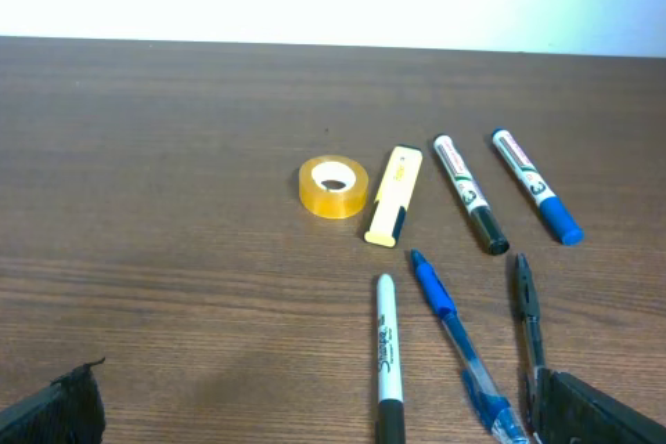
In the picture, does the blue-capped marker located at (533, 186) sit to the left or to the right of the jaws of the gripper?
right
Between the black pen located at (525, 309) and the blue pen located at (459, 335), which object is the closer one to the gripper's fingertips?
blue pen
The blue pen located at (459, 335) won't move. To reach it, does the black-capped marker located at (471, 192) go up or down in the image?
down
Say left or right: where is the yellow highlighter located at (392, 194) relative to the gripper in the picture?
right
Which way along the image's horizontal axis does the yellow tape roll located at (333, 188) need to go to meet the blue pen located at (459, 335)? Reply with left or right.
right
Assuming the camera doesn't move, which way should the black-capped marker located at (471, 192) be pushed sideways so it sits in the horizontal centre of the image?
left
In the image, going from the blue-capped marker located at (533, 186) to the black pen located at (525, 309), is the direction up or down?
down
